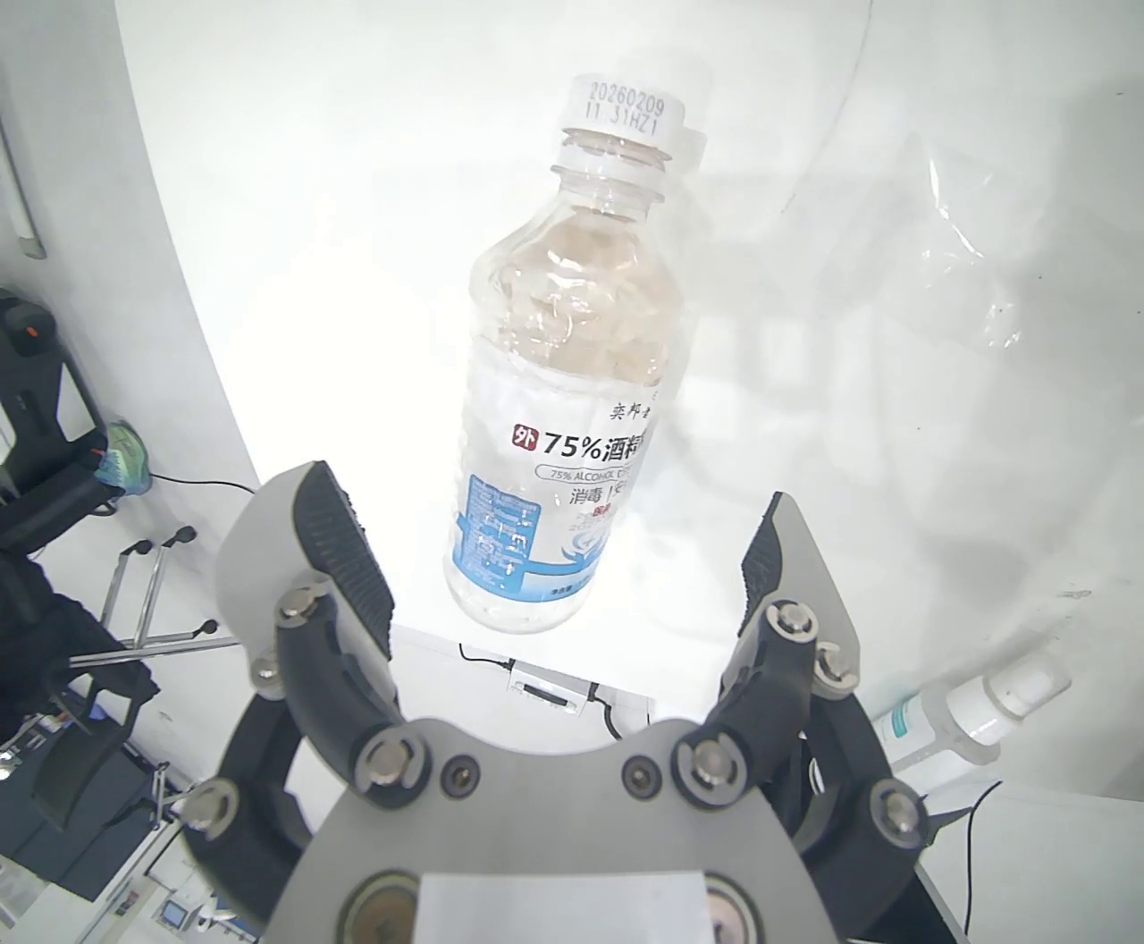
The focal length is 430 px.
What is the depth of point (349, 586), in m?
0.098
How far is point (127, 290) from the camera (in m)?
1.034
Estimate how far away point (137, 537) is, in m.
1.673
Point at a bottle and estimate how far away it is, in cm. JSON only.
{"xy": [572, 358], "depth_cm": 11.3}
